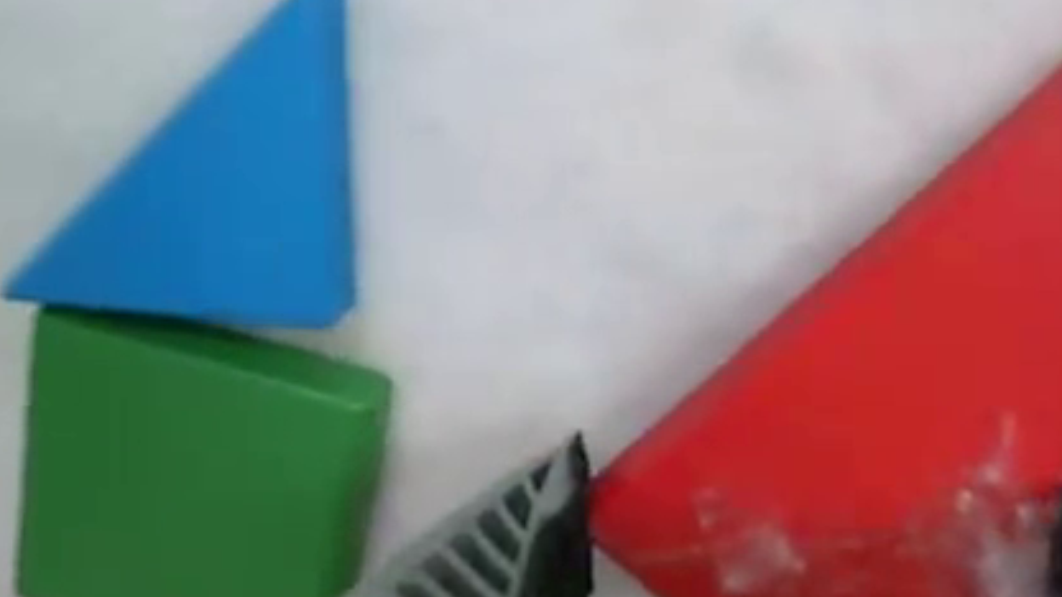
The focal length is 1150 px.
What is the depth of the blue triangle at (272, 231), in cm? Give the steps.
True span: about 2.3 cm
Endpoints: (162, 124), (350, 307)
Span in the image = sqrt((350 - 162)^2 + (307 - 124)^2) = 262 px
Distance = focal length * true span / span in the image = 1150 * 2.3 / 262 = 10.1 cm
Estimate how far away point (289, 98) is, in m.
0.103
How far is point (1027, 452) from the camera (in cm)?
11.1
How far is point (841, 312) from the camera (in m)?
0.107
